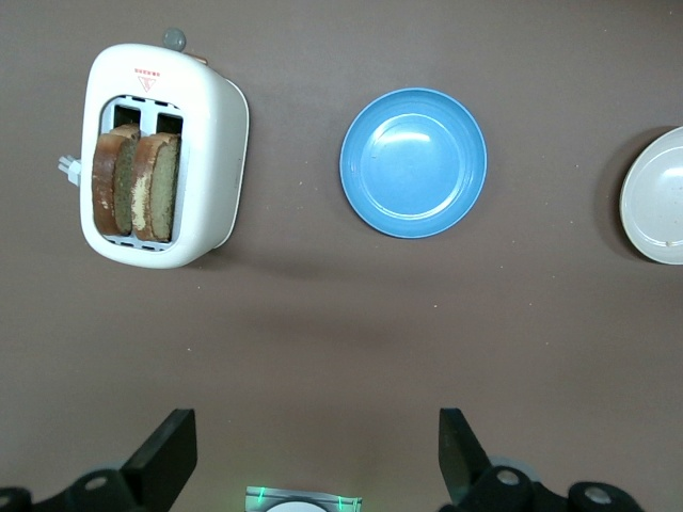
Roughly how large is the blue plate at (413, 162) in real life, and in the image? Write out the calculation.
True span ~ 19.8 cm
Edges: (413, 89), (413, 238)
Span in the image = 238 - 89 = 149 px
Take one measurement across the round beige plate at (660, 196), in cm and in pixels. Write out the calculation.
True span ~ 16.8 cm
Edges: (650, 143), (650, 259)
Span in the image = 259 - 143 = 116 px
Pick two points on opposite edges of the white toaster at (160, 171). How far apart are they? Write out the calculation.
True span ~ 21.9 cm
Edges: (151, 268), (173, 48)
Span in the image = sqrt((173 - 151)**2 + (268 - 48)**2) = 221 px
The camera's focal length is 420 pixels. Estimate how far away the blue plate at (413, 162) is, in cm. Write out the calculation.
Distance = focal length * true span / span in the image = 420 * 19.8 / 149 = 55.8 cm
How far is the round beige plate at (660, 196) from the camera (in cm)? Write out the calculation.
Distance = focal length * true span / span in the image = 420 * 16.8 / 116 = 60.8 cm
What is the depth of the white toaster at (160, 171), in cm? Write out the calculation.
Distance = focal length * true span / span in the image = 420 * 21.9 / 221 = 41.6 cm
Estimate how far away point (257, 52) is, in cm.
53.9
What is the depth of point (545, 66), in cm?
55.8
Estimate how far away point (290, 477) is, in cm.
68.7
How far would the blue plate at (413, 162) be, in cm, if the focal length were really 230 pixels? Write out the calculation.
Distance = focal length * true span / span in the image = 230 * 19.8 / 149 = 30.6 cm
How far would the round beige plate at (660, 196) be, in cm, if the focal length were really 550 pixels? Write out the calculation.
Distance = focal length * true span / span in the image = 550 * 16.8 / 116 = 79.7 cm
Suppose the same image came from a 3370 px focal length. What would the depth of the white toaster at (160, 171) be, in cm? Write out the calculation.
Distance = focal length * true span / span in the image = 3370 * 21.9 / 221 = 334.0 cm
